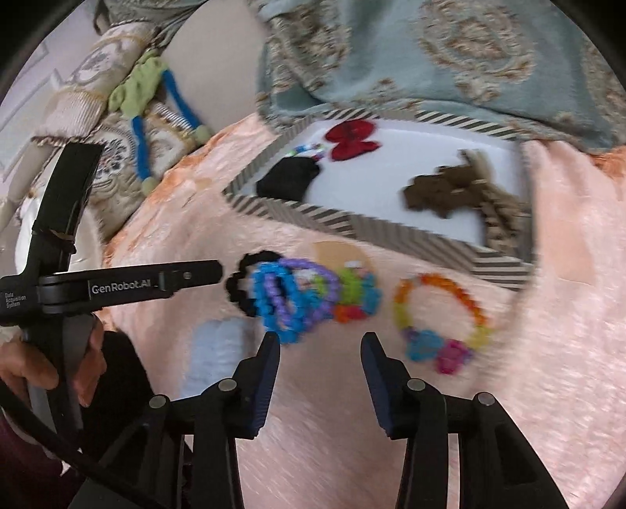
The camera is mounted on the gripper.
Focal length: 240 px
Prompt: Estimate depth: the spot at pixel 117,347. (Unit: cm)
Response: Roughly 23.4 cm

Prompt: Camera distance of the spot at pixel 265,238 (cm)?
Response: Roughly 25.2 cm

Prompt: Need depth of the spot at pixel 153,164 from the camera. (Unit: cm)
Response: Roughly 57.8 cm

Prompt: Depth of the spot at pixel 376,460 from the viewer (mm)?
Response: Roughly 109 mm

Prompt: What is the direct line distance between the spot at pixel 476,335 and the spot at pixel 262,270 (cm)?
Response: Roughly 17.4 cm

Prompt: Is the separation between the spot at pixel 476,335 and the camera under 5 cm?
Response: Nope

